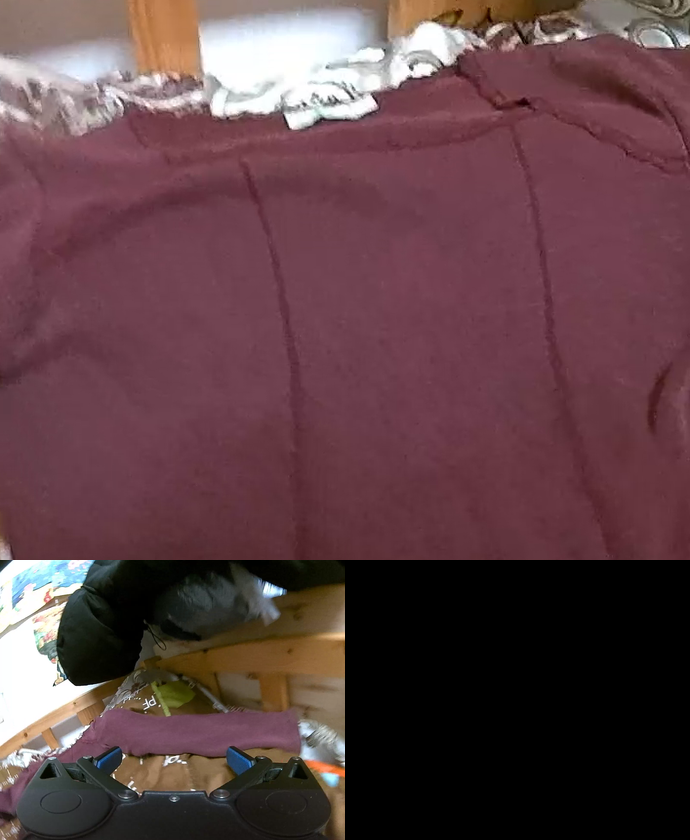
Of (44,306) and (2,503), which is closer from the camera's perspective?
(2,503)

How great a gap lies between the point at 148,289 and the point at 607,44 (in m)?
0.310

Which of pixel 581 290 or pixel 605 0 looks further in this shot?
pixel 605 0

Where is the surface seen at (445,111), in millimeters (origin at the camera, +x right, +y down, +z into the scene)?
(58, -98, 407)

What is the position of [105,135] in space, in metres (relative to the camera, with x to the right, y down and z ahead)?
(-0.138, -0.091, 0.410)

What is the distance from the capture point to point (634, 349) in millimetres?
309

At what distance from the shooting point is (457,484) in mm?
275

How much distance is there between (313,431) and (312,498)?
0.097 ft

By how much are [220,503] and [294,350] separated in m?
0.075

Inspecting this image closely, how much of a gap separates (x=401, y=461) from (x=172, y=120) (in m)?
0.262

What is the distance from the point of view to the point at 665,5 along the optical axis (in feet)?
1.480

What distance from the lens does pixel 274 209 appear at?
0.335 m

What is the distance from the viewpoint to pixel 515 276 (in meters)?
0.333

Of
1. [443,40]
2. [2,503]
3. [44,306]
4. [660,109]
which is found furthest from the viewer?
[443,40]

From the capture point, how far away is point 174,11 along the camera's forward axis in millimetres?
474

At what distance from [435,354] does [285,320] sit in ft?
0.217

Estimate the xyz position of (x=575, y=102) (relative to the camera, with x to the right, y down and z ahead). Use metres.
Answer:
(0.129, -0.104, 0.387)

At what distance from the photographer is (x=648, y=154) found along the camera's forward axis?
0.356m

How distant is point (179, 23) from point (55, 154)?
0.536ft

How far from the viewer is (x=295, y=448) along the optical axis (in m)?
0.281

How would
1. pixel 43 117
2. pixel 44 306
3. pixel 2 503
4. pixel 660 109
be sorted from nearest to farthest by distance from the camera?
pixel 2 503 < pixel 44 306 < pixel 660 109 < pixel 43 117

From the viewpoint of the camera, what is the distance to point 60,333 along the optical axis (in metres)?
0.299

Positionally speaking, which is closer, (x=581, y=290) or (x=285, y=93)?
(x=581, y=290)
